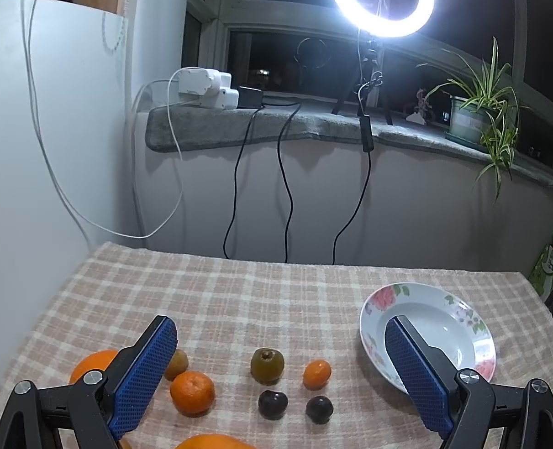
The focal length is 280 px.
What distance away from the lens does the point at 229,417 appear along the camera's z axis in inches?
7.85

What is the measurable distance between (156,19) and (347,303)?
67.5 centimetres

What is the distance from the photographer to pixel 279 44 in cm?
106.5

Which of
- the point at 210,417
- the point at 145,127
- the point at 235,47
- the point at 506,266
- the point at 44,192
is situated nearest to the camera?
the point at 210,417

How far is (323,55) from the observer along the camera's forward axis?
1.08 meters

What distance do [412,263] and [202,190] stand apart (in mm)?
513

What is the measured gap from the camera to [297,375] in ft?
0.81

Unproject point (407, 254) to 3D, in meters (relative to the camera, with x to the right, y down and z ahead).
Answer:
(0.311, 0.068, 0.615)

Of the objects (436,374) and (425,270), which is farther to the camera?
(425,270)

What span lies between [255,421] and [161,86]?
24.54 inches

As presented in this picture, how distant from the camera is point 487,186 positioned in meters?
0.53

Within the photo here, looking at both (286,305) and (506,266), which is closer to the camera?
(286,305)

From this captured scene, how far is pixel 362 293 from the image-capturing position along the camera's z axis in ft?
1.19

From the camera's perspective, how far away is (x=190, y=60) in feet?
3.08

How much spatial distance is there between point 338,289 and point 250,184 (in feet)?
0.91

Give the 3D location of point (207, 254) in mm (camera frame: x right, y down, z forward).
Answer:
(-155, 66, 617)

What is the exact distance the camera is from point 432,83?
3.479 ft

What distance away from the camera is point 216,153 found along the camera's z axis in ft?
1.67

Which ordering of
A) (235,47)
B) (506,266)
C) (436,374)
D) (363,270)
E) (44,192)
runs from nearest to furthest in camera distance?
(436,374)
(44,192)
(363,270)
(506,266)
(235,47)

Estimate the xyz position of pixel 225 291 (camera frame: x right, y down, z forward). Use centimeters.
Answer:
(-6.4, 8.4, 34.2)

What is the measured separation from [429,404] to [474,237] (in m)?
0.70

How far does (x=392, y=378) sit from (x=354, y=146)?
410 mm

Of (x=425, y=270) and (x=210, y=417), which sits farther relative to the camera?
(x=425, y=270)
